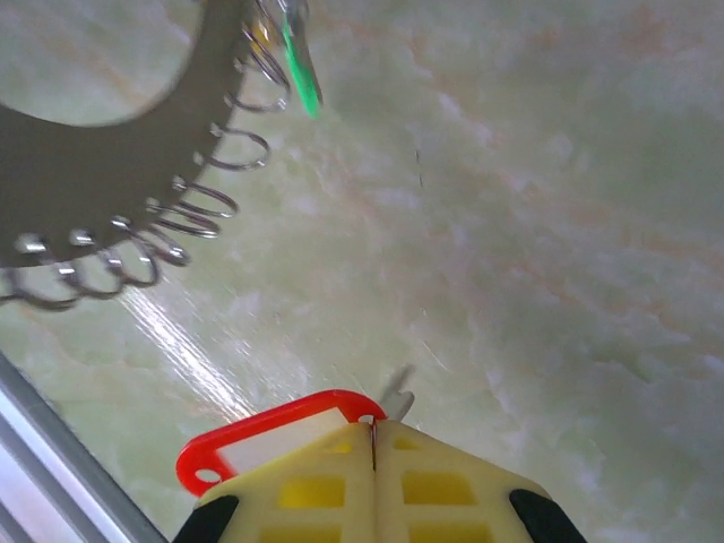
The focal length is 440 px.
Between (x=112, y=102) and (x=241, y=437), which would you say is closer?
(x=241, y=437)

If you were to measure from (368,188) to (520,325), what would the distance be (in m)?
0.101

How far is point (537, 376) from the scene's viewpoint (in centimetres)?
20.8

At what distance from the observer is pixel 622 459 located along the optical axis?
0.661 ft

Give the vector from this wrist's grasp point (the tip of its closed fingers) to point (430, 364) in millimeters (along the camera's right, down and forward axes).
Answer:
(30, 8, 121)

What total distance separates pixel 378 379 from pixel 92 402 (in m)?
0.150

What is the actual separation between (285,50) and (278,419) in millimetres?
205

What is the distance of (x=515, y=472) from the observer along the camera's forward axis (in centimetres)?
20.6

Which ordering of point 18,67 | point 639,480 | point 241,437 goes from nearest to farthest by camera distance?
point 241,437 < point 639,480 < point 18,67

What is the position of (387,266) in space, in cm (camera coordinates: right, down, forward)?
(1.1, -0.3, 21.9)

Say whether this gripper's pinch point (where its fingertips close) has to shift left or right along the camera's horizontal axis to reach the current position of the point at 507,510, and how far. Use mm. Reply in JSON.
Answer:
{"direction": "right", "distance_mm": 17}

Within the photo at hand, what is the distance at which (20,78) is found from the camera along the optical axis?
0.812ft

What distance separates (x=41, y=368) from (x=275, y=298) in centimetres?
13.3

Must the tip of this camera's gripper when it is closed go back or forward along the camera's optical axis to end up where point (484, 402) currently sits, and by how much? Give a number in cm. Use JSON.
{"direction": "forward", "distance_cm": 11.7}

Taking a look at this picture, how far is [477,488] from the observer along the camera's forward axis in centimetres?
6.5

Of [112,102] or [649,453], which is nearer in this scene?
[649,453]

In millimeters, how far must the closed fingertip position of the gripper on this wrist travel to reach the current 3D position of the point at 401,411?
120

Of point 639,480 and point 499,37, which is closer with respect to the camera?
point 639,480

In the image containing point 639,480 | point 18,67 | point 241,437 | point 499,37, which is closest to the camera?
point 241,437

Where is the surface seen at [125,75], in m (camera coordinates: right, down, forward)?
(-0.133, -0.109, 0.242)

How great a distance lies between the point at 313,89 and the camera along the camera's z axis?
0.747ft

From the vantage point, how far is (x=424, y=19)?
22.8 centimetres

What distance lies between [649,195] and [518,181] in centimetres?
6.2

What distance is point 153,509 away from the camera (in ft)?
0.720

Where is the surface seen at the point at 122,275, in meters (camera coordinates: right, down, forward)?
(-0.128, 0.002, 0.232)

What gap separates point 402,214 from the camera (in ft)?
0.724

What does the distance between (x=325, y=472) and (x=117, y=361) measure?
0.655 ft
